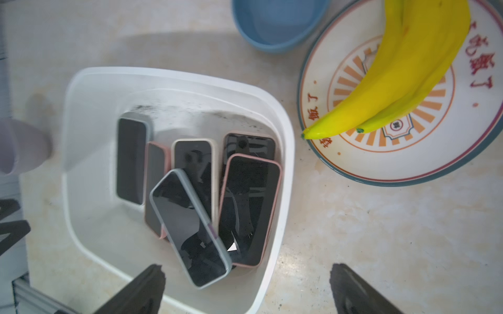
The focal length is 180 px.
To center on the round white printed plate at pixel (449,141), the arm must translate right.
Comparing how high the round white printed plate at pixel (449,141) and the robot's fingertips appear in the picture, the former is higher.
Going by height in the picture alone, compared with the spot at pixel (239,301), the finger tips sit higher.
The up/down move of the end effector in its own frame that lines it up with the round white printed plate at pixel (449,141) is 2.5 centimetres up.
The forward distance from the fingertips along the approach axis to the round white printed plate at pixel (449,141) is 11.9 centimetres.
